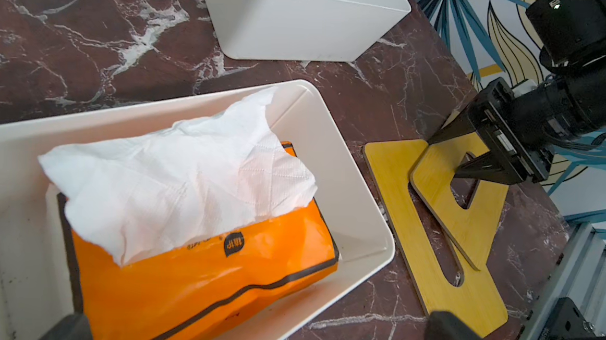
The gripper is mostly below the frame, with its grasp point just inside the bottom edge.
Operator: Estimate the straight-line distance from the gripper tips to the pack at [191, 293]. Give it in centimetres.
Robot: 8.2 cm.
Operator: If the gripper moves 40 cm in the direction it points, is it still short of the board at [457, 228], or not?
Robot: No.
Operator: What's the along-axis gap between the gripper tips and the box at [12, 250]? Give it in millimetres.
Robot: 95 mm.
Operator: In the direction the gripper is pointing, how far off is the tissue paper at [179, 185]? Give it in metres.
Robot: 0.084 m.
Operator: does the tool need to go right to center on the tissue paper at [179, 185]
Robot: No.
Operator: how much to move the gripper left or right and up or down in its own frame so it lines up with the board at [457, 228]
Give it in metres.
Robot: Right 0.237 m / down 0.198 m.
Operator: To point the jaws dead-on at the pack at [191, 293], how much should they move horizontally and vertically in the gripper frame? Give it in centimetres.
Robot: Left 3.1 cm / down 5.3 cm.
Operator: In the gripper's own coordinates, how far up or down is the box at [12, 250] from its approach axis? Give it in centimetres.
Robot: Down 6.8 cm.
